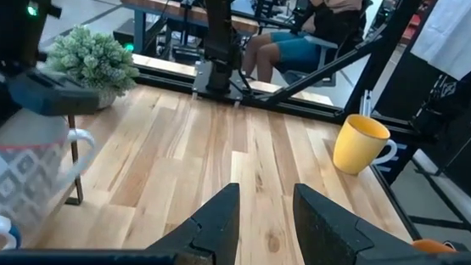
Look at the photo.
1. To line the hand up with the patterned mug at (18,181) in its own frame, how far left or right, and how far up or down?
193 mm left / 44 mm down
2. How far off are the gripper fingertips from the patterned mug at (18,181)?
221 mm
